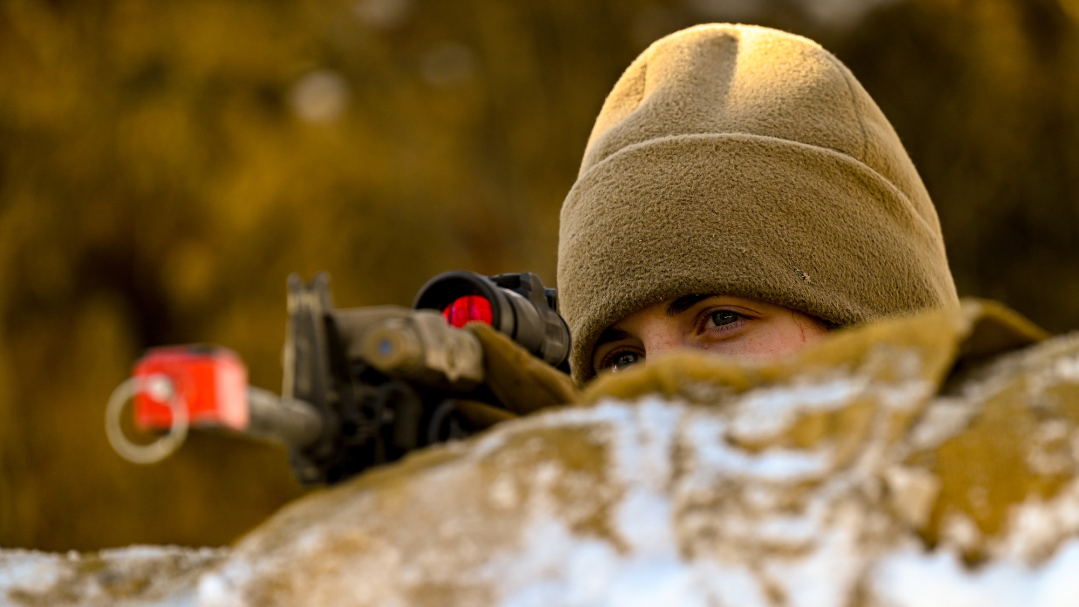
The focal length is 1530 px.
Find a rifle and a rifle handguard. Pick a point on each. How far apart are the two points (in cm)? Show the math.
Rifle: at (348, 375), depth ≈ 91.9 cm
Rifle handguard: at (425, 351), depth ≈ 91.4 cm
Difference in the image plane ≈ 4.9 cm
Depth difference = 91.9 − 91.4 = 0.5 cm
Straight-line distance = √(difference in the image plane² + depth difference²) = √(4.9² + 0.5²) = 4.9 cm
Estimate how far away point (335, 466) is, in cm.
91.8
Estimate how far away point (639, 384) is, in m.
0.866
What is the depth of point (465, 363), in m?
0.958
